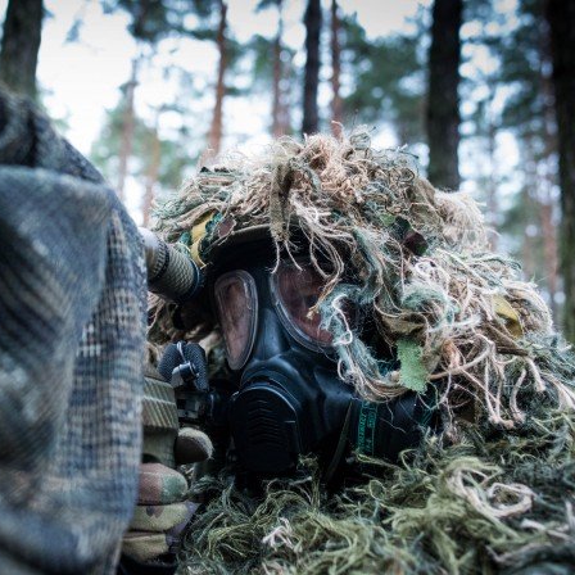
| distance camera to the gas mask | 590 mm |
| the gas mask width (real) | 191 mm |
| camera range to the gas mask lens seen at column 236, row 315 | 655 mm |
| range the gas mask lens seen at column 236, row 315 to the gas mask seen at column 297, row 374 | 94 mm |
